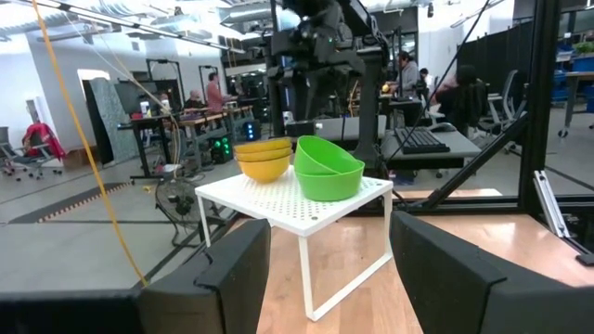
Now find how far the keyboard at [422, 139] is from the wooden tabletop at [483, 236]. A rough figure will do. The 3D distance between the wooden tabletop at [483, 236] and the keyboard at [422, 139] comes to 58 cm.
depth from camera for the keyboard at [422, 139]
A rough figure will do. Relative to the camera, the keyboard at [422, 139] sits at a depth of 114 cm.
From where the camera stands, is the spot at [238, 126] or the spot at [274, 113] closer? Between the spot at [238, 126] and the spot at [274, 113], the one that comes first in depth is the spot at [274, 113].
Need depth of the wooden tabletop at [483, 236] from the camera. A rough figure will do. The wooden tabletop at [483, 236] appears at a camera distance of 62 cm.
How far back from the lens is the white perforated rack at [297, 200]? A rough figure will do. The camera sees the white perforated rack at [297, 200] at a depth of 50 cm.
Is the gap between the camera and the spot at [38, 237] smaller than 700 cm? yes
Distance of the spot at [260, 113] from camera < 200 cm? no
